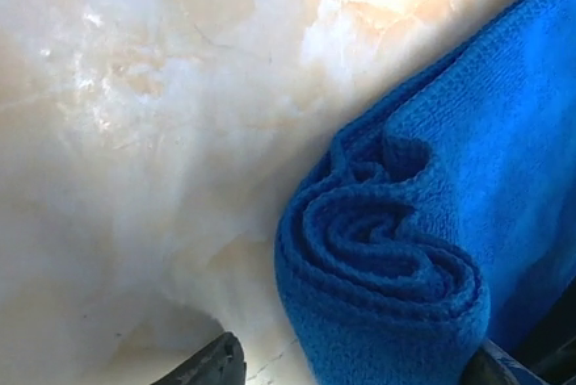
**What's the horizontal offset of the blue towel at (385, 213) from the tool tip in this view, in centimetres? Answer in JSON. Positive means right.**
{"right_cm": 0.9}

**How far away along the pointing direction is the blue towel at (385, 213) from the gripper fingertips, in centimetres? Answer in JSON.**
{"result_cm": 2.3}

